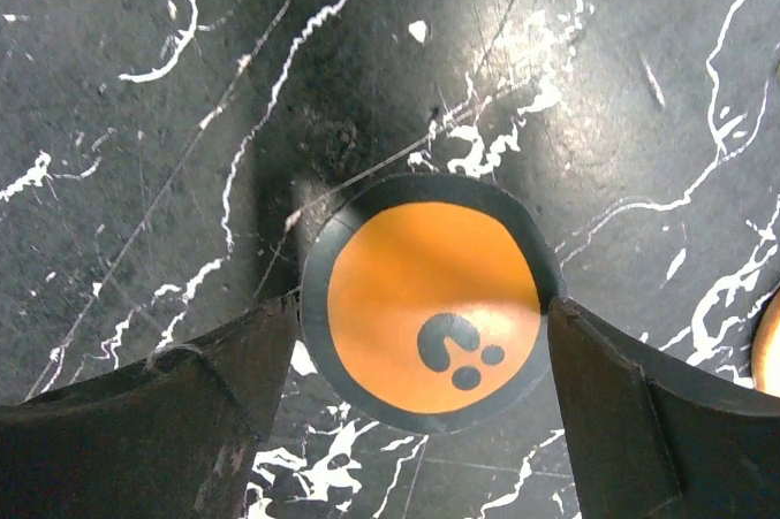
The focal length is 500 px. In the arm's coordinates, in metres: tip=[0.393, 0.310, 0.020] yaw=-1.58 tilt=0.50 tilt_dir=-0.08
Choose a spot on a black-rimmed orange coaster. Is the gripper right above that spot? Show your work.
Black-rimmed orange coaster: at (431, 283)
Going straight down, the gripper lands at: (418, 306)
Gap right in the picture ≈ 0.004 m
Gap up in the picture ≈ 0.008 m
Picture right, in the arm's axes = (cos(yaw), sin(yaw)) = (cos(-1.58), sin(-1.58)) = (-0.009, -1.000)
Picture up, in the arm's axes = (-sin(yaw), cos(yaw)) = (1.000, -0.009)
Move = gap right × picture right + gap up × picture up = 0.004 × (-0.009, -1.000) + 0.008 × (1.000, -0.009) = (0.008, -0.004) m
Goal = tip + move = (0.393, 0.310) + (0.008, -0.004) = (0.401, 0.306) m
Length of the move = √(0.008² + (-0.004)²) = 0.009 m
Lined up (within 0.02 m)? 0.009 < 0.02, so yes
